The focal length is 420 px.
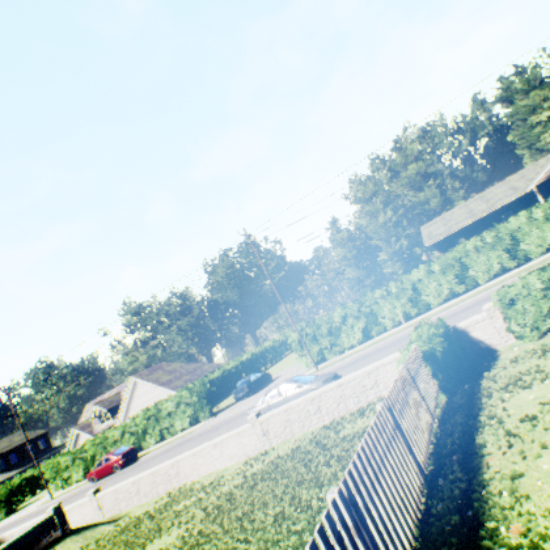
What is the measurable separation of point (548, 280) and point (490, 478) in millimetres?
9570

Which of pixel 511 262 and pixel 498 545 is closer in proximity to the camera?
pixel 498 545

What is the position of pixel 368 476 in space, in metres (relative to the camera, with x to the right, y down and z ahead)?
(1.01, 2.13, 4.45)

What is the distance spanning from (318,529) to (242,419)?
84.9ft

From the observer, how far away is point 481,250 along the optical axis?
2694 centimetres

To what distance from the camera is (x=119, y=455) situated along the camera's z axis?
37.2 metres

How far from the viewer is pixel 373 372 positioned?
48.8 feet

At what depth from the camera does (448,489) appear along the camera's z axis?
5375 millimetres

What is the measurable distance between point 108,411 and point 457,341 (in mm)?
56643

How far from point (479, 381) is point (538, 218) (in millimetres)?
20967

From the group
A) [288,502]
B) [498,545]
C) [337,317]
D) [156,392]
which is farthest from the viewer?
[156,392]

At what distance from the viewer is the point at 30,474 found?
65.6 metres

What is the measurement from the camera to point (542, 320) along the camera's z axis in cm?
1157

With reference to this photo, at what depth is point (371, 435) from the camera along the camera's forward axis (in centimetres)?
505

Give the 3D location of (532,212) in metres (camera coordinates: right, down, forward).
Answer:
(16.94, -4.06, 25.63)

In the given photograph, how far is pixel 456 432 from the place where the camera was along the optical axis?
22.4 ft

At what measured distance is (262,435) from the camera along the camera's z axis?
672 inches

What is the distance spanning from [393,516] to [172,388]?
2004 inches

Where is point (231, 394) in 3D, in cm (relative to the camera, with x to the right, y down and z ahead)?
(-488, 1419, 5141)

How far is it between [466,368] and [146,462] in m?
28.1

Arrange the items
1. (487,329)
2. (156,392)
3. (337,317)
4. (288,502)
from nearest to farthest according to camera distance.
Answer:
(288,502)
(487,329)
(337,317)
(156,392)

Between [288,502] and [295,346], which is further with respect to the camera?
[295,346]

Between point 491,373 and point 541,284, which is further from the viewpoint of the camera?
point 541,284
